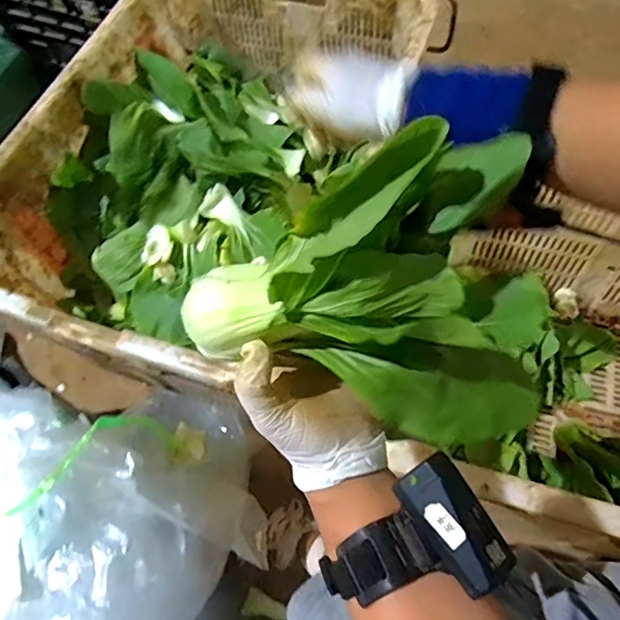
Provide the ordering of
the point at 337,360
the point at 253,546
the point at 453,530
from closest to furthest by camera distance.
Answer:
the point at 453,530 < the point at 337,360 < the point at 253,546

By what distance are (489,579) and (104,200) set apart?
695mm

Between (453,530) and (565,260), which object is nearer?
(453,530)

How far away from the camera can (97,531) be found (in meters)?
0.54

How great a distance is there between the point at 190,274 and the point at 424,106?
45.4 centimetres

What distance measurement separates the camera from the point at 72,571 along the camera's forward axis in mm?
515

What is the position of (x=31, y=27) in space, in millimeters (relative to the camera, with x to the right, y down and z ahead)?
(-572, -580, 1083)

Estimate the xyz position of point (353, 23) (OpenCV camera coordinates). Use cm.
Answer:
(7.1, -46.8, 86.2)

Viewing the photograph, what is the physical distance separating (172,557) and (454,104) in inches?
19.60

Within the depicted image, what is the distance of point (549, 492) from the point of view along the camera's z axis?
445 mm

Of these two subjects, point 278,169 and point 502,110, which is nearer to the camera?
point 502,110

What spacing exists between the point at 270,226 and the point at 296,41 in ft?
1.34

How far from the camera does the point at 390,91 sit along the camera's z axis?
0.36m

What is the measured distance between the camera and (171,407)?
28.64 inches

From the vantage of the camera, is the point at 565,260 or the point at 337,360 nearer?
the point at 337,360

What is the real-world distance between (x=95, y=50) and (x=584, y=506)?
2.716 ft

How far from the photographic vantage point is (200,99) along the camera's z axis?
2.673 ft

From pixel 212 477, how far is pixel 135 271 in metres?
0.31

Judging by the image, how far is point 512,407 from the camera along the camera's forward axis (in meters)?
0.35

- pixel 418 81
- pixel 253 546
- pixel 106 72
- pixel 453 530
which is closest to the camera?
pixel 453 530

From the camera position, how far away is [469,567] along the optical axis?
0.27m

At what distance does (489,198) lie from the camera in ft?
1.00

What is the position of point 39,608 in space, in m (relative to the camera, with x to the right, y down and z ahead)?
(-0.270, 0.297, 0.525)
